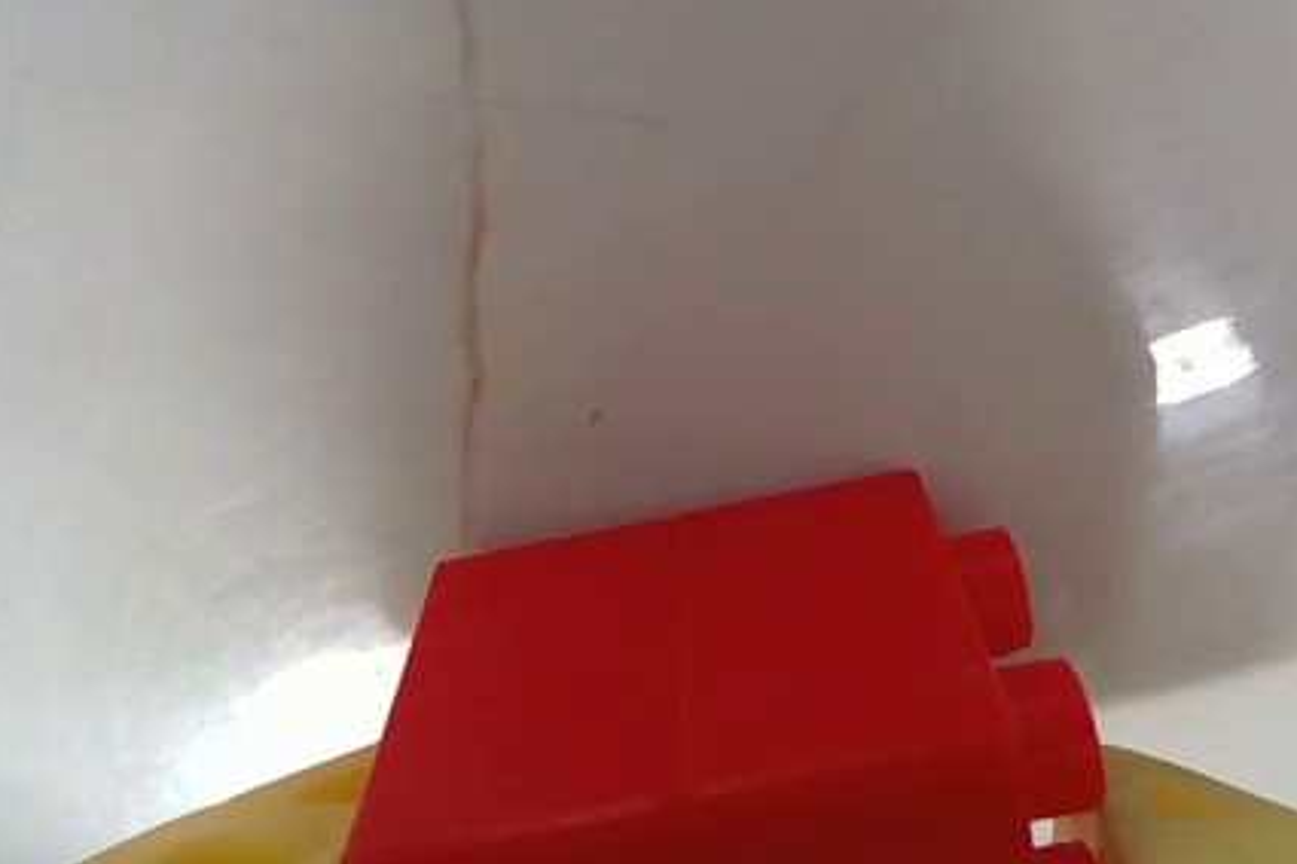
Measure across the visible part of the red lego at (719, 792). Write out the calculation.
True size ≈ 4.6 cm
Opposite edges: (367, 792), (1103, 792)
Apparent size = 1103 - 367 = 736 px
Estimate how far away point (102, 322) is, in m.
0.088
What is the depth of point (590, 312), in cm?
8.8
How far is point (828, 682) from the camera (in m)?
0.073
